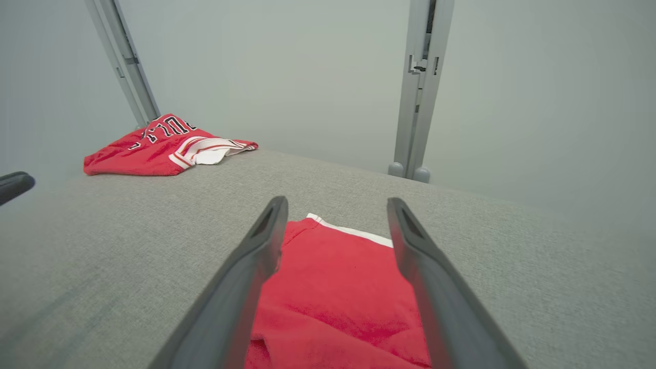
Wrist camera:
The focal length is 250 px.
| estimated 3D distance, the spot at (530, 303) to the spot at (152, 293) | 337 mm |
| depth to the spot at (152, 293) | 232 mm |
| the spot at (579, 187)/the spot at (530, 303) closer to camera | the spot at (530, 303) |
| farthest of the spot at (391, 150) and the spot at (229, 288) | the spot at (391, 150) |
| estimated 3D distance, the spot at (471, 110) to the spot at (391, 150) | 204 mm |
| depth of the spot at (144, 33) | 849 mm |
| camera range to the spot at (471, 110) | 545 mm |
